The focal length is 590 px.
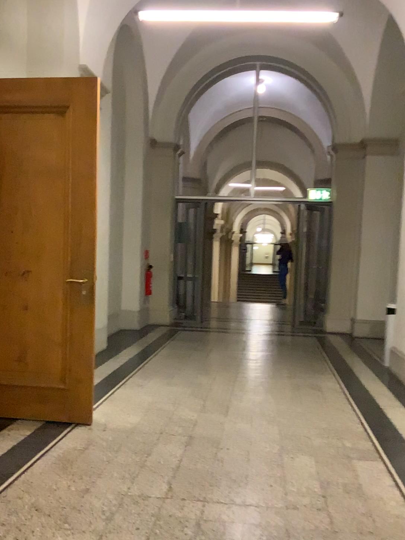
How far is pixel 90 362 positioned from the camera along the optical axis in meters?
4.13

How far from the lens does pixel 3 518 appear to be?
2.57 meters

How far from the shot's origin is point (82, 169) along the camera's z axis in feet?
13.2

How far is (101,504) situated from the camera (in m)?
2.74

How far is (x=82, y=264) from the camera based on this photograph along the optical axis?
13.3 feet

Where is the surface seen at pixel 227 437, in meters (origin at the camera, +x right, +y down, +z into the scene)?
(0.16, 1.09, 3.83)

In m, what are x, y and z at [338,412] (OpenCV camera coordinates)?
(1.04, 1.09, 4.49)

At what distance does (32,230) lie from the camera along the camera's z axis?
4.13m

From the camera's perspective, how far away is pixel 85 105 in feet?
13.2

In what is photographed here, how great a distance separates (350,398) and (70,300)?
2456 mm

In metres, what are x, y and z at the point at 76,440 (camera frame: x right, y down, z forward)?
(-0.79, 1.07, 3.66)

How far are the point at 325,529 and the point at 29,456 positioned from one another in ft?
5.56

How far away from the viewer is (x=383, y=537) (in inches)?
99.5

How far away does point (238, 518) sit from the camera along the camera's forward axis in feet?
8.71
